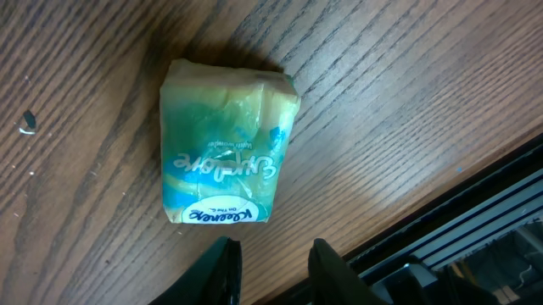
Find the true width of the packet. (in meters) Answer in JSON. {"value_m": 0.049}
